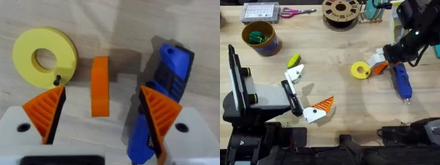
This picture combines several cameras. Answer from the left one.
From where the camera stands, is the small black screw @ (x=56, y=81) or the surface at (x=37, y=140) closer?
The surface at (x=37, y=140).

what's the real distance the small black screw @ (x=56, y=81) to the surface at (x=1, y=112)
Approx. 143 millimeters.

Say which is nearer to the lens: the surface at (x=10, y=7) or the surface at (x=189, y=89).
The surface at (x=10, y=7).

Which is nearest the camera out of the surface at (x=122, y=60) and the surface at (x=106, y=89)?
The surface at (x=106, y=89).

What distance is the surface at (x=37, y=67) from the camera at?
Approx. 239 millimeters.

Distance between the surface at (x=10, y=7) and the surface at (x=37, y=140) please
Approx. 180 millimeters.

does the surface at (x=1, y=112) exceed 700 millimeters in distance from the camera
No.

